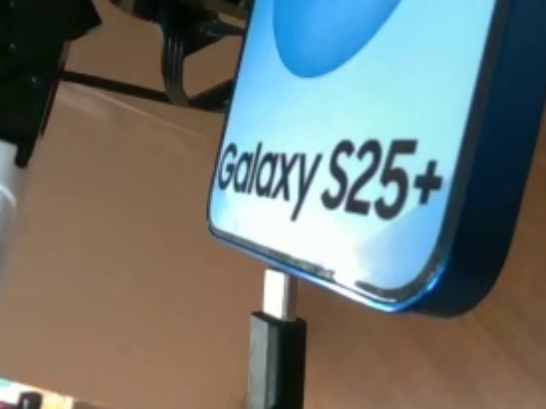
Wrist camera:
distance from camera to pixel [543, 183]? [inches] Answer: Roughly 20.3 in
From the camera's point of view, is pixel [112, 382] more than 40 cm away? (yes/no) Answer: Yes
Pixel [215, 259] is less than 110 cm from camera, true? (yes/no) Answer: Yes
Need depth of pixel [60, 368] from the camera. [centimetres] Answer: Roughly 84.4 cm
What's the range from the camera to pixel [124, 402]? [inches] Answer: Roughly 34.5 in
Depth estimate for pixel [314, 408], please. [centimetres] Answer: Roughly 72.3 cm
